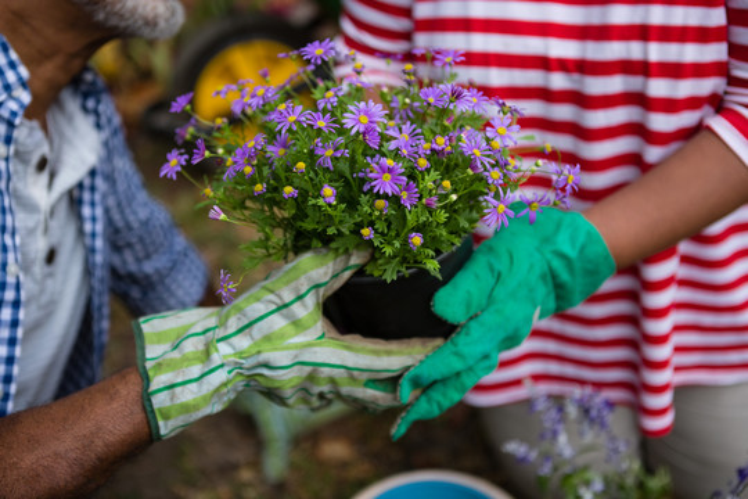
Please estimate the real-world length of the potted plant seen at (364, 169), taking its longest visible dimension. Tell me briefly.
30.3 centimetres or so.

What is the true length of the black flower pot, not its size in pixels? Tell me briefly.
Best guess, 12.5 centimetres.

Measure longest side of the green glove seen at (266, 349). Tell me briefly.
I make the green glove seen at (266, 349) about 23.7 centimetres.

